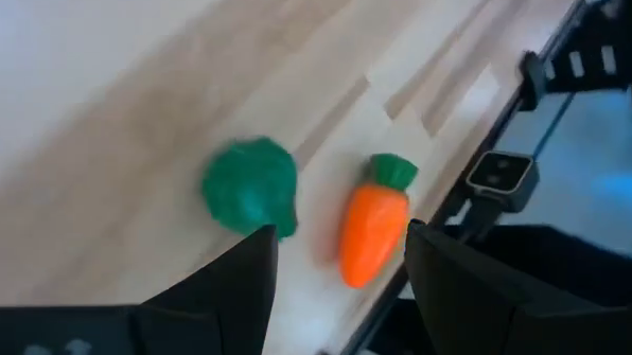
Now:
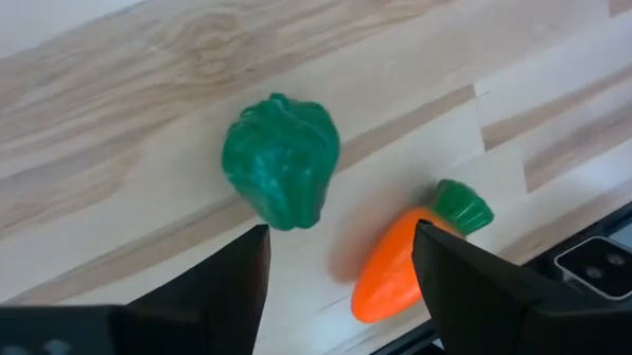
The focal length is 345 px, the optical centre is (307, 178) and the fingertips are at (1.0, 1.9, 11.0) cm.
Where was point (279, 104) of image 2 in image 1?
[238, 150]
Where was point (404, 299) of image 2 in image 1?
[381, 256]
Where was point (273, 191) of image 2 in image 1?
[261, 218]
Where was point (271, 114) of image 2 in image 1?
[236, 160]
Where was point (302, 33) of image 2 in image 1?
[229, 83]
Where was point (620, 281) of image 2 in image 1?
[510, 178]
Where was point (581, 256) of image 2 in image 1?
[482, 171]
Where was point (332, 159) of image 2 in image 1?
[292, 175]
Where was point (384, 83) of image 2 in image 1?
[302, 98]
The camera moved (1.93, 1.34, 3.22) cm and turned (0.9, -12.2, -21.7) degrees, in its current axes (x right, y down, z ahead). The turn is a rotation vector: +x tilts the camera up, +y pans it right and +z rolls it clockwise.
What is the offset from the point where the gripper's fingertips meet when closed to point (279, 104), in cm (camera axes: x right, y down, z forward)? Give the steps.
Same point in image 1: (238, 150)
Lens distortion: small
Without the rotation = (238, 150) rotated by (-0.9, 12.2, 21.7) degrees = (325, 146)
Shift in x = 325 - 279 = 46 px
Pixels from centre = 325 - 307 = 18 px
Depth = (focal length * move right - pixels from centre * move ahead) / shift = (345 * 1.93 - 18 * 3.22) / 46 = (665.85 - 57.96) / 46 = 607.89 / 46 = 13.2 cm
Right of the camera = (x - centre x) * depth / focal length = (279 - 307) * 13.2 / 345 = -1.1 cm
Down from the camera = (y - centre y) * depth / focal length = (104 - 178) * 13.2 / 345 = -2.8 cm
From the fingertips = (right, down, depth) - fingertips = (-1.1, -2.8, 13.2) - (1.0, 1.9, 11.0) = (-2.1, -4.7, 2.2) cm
Would closing now pinch that exact spot? no
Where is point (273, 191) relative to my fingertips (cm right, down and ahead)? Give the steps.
Same point in image 1: (261, 218)
Lens distortion: small
Without the rotation = (261, 218) rotated by (-0.9, 12.2, 21.7) degrees = (321, 217)
Shift in x = 321 - 273 = 48 px
Pixels from centre = 321 - 307 = 14 px
Depth = (focal length * move right - pixels from centre * move ahead) / shift = (345 * 1.93 - 14 * 3.22) / 48 = (665.85 - 45.08) / 48 = 620.77 / 48 = 12.9 cm
Right of the camera = (x - centre x) * depth / focal length = (273 - 307) * 12.9 / 345 = -1.3 cm
Down from the camera = (y - centre y) * depth / focal length = (191 - 178) * 12.9 / 345 = 0.5 cm
From the fingertips = (right, down, depth) - fingertips = (-1.3, 0.5, 12.9) - (1.0, 1.9, 11.0) = (-2.3, -1.4, 1.9) cm
Would closing now pinch that exact spot? no
